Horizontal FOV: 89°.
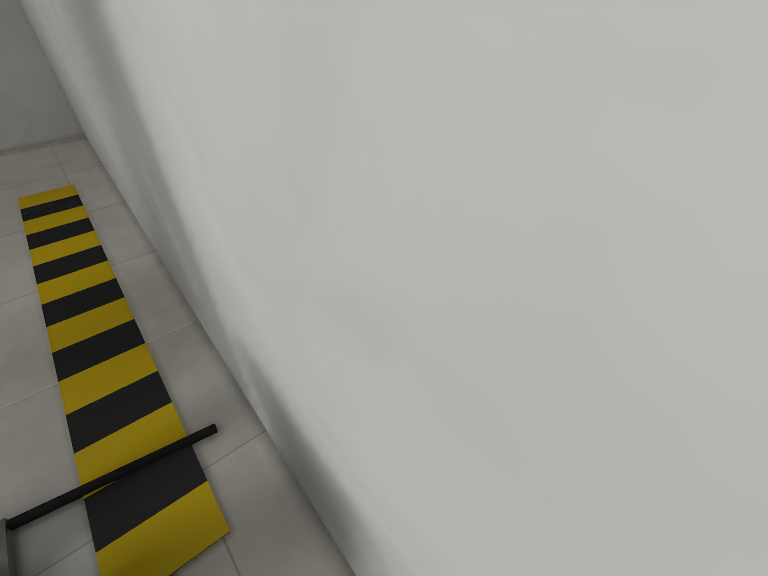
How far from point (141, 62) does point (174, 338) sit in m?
1.230

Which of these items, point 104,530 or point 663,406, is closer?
point 663,406

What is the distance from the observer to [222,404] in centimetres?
129.6

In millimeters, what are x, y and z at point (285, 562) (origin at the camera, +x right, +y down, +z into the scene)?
(-244, 680, 972)

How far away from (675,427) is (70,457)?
152.4 cm

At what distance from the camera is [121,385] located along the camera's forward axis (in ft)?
4.385

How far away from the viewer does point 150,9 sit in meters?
0.367

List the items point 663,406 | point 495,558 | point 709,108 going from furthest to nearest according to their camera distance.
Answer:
point 495,558 > point 663,406 > point 709,108

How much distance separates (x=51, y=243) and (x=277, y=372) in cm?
199.6

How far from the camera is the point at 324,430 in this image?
537 millimetres

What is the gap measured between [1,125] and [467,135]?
379.6cm

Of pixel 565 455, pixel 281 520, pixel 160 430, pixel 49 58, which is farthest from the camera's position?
pixel 49 58

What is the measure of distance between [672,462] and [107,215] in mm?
2629

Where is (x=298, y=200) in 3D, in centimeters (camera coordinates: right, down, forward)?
(-6.1, -6.2, 27.8)

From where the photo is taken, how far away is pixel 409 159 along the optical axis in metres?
0.167

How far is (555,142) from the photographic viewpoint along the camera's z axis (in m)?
0.113

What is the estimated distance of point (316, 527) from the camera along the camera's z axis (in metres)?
1.030

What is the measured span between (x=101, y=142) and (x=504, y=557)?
2.217 meters

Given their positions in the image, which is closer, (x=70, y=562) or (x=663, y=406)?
(x=663, y=406)

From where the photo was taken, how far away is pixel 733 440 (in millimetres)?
109

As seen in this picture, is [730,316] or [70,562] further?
[70,562]

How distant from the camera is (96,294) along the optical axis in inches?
65.78

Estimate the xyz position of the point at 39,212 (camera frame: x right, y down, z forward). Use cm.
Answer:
(-189.2, -41.5, 215.3)
